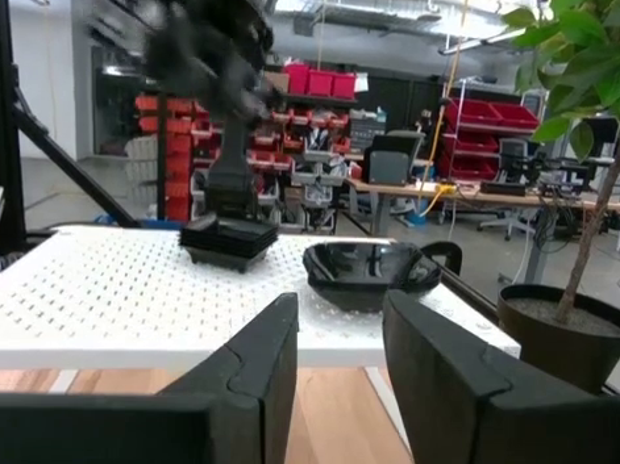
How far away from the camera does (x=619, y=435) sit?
38 mm

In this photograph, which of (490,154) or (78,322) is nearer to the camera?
(78,322)

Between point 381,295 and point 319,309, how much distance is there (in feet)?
0.137

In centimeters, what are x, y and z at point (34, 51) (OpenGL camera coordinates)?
(-268.6, 176.1, -404.8)

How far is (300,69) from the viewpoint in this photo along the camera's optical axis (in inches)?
81.24

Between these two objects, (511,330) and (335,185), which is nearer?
(511,330)

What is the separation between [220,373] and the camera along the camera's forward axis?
0.063 meters

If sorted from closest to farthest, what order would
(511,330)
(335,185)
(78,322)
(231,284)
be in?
1. (78,322)
2. (231,284)
3. (511,330)
4. (335,185)

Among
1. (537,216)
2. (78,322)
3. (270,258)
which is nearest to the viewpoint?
(78,322)

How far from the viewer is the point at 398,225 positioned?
3.313m

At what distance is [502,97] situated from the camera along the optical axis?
13.787 ft

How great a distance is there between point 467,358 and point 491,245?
12.943ft

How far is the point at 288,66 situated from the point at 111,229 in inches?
72.44

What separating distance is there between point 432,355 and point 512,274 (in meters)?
3.290

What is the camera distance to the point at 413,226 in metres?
3.413

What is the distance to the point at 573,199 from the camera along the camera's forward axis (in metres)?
2.577

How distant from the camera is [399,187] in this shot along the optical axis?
7.540 ft

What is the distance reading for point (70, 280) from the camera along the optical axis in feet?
0.877

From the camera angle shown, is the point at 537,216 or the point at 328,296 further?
the point at 537,216

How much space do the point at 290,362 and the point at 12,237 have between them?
0.714 m

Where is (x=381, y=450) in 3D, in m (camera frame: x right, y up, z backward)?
(0.058, -0.178, -0.348)

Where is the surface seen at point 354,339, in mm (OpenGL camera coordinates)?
(24, -58, -232)

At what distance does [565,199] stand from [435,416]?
2876mm
